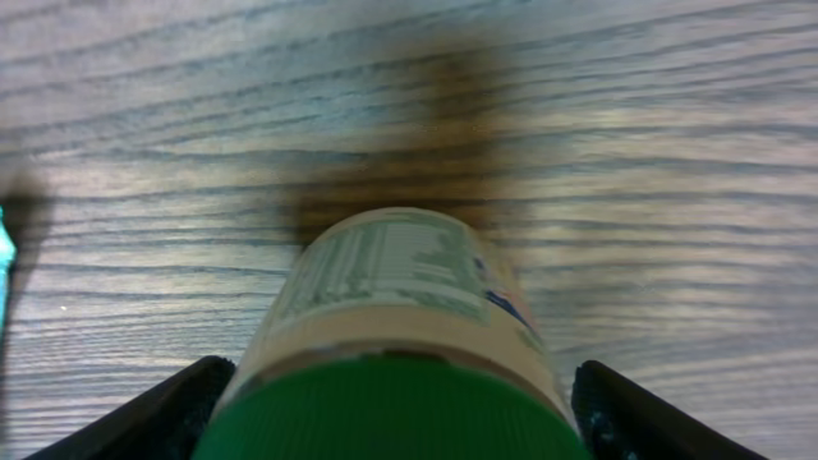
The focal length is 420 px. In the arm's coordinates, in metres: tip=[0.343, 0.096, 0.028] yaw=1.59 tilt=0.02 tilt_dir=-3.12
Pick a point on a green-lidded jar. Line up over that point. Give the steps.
Green-lidded jar: at (396, 369)
Where the gripper would land: (405, 300)
Error right in the image ~ 0.000 m
Error up in the image ~ 0.029 m (measured in the arm's xy plane; from this camera angle, the point appears below the landing spot)
Image right, in the arm's axes = (cos(yaw), sin(yaw)) = (cos(1.59), sin(1.59)) = (-0.019, 1.000)
Image up, in the arm's axes = (-sin(yaw), cos(yaw)) = (-1.000, -0.019)
Move = error right * image right + error up * image up = 0.000 * (-0.019, 1.000) + 0.029 * (-1.000, -0.019) = (-0.029, -0.001) m
New position = tip + move = (0.343, 0.096) + (-0.029, -0.001) = (0.314, 0.095) m
Length of the move = sqrt((-0.029)**2 + (-0.001)**2) = 0.029 m
Already lined up (within 0.02 m)? 0.029 >= 0.02, so no
